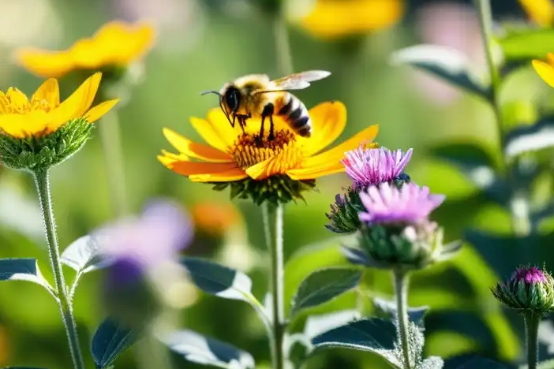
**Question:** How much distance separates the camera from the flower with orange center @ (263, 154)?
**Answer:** About 204 millimetres.

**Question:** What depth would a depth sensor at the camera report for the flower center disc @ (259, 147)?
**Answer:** About 207 millimetres.

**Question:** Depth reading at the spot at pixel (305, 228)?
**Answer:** About 291 millimetres.

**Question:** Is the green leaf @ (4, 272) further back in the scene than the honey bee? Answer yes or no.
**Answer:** No.

